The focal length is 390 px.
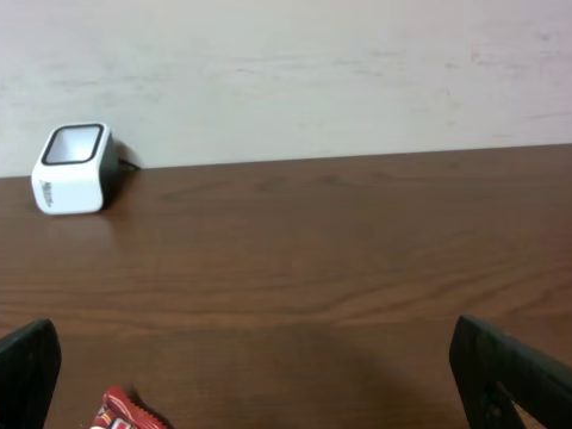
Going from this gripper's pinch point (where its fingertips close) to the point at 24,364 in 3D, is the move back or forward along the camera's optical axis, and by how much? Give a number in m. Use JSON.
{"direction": "back", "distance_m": 0.020}

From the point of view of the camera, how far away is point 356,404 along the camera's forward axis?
10.06 inches

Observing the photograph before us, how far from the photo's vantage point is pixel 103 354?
0.289m

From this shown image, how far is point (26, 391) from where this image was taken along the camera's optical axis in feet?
0.246

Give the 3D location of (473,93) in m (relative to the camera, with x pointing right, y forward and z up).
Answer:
(0.264, 0.570, 0.171)

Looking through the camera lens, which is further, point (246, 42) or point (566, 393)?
point (246, 42)

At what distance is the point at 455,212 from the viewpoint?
0.457 metres

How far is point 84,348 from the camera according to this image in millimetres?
293

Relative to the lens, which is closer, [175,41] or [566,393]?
[566,393]

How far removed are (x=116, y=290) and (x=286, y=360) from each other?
178mm

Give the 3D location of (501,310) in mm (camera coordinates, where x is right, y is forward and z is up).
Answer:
(172, 326, -77)

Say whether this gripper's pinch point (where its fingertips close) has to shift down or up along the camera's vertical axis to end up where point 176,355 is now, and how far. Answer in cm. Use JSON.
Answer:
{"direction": "down", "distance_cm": 7.3}

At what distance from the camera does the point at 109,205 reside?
0.491m

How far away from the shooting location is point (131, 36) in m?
0.494

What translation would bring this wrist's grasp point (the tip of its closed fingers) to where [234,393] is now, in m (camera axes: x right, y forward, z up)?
(-0.027, 0.167, -0.088)

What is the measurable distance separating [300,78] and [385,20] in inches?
5.04

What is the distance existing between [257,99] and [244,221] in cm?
19.8

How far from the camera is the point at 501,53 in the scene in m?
0.546

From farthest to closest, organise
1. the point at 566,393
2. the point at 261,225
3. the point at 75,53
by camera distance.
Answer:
the point at 75,53
the point at 261,225
the point at 566,393

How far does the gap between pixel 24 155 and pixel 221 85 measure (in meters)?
0.329

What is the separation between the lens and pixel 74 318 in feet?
1.053

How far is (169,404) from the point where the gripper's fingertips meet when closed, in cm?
19.8

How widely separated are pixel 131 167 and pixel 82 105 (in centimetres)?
11.3

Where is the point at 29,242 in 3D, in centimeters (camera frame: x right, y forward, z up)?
(-29.8, 42.1, -3.3)

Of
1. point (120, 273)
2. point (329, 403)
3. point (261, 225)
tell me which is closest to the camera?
point (329, 403)

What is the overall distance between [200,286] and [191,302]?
0.021 meters

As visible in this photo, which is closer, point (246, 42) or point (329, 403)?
point (329, 403)
